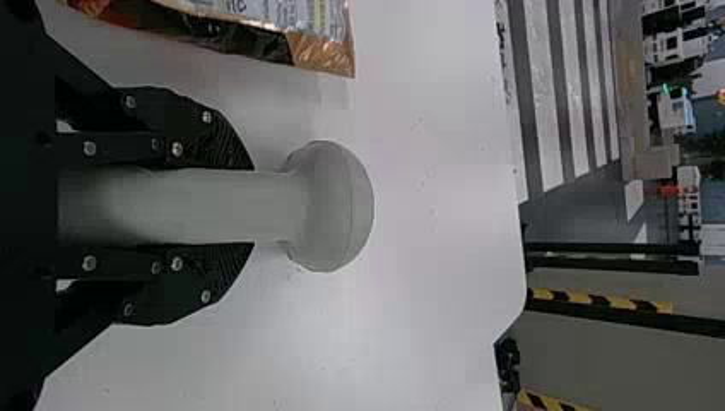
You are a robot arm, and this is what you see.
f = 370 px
[INFO] camera depth of the spot at pixel (93, 17) (m): 0.165
[INFO] est. distance the spot at pixel (611, 245) to the spot at pixel (200, 81) (m): 2.540
[INFO] depth of the spot at pixel (349, 124) (m): 0.288
[INFO] line length the spot at pixel (349, 124) to the spot at pixel (380, 160) (m): 0.043
[INFO] direct distance the spot at pixel (106, 26)–the spot at pixel (93, 17) (m): 0.009
